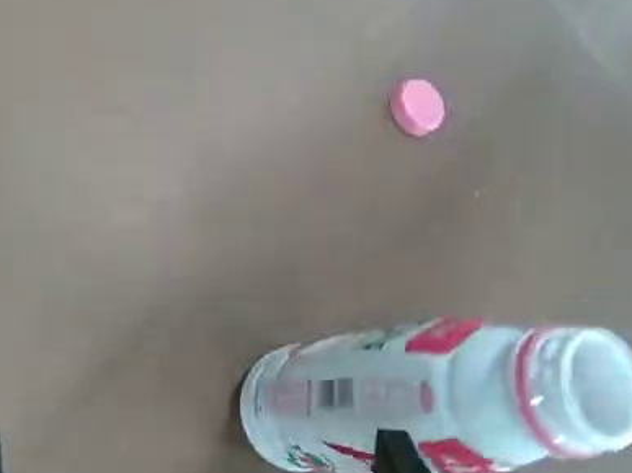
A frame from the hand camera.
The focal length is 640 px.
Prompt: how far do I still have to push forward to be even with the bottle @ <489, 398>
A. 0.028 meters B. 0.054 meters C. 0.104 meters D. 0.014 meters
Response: B. 0.054 meters

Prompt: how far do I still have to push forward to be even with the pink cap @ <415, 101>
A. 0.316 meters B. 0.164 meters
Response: A. 0.316 meters

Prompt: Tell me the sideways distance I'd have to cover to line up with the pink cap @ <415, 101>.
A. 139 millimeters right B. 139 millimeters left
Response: A. 139 millimeters right

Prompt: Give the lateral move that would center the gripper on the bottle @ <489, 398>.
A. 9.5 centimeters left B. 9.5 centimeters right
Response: B. 9.5 centimeters right

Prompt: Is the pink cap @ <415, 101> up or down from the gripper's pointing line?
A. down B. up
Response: B. up

